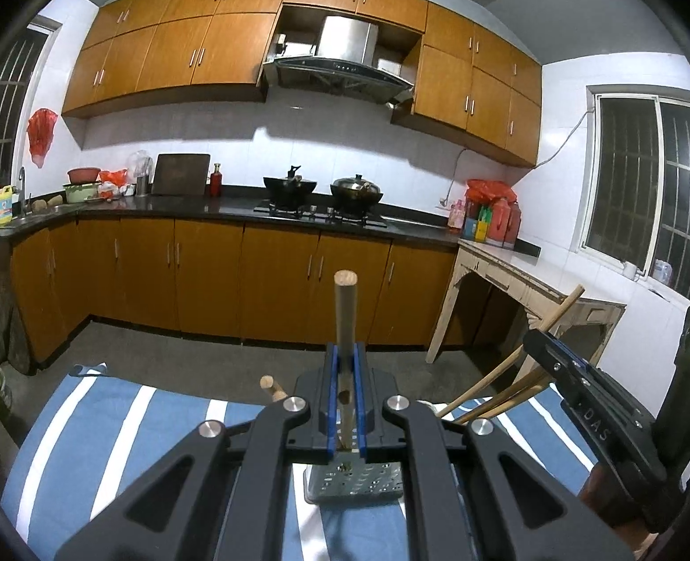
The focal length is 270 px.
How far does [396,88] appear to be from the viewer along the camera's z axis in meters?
1.302

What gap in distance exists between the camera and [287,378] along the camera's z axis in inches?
52.49

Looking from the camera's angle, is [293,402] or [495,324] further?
[495,324]

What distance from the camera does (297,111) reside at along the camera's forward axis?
157.9 cm

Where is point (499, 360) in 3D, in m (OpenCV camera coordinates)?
(1.170, 0.605, 1.763)

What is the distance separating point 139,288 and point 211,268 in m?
0.501

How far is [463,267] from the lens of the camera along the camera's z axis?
1399mm

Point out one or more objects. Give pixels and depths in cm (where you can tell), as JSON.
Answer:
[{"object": "blue striped cloth", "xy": [124, 421]}, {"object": "dark wooden utensil handle", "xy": [346, 314]}, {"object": "kitchen counter", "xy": [239, 207]}, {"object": "perforated metal utensil holder", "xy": [353, 485], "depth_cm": 23.8}]

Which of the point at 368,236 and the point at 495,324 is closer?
the point at 368,236

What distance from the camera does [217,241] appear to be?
1.258 metres

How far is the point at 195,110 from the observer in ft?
4.675

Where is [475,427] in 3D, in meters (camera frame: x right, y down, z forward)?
(0.036, 0.041, 0.062)

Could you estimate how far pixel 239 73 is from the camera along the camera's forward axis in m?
1.111

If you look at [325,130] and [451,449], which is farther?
[325,130]

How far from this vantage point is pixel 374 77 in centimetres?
120.1

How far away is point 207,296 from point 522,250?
2197 millimetres

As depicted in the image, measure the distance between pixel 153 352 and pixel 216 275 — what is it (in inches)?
23.75

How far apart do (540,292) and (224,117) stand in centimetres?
206.0
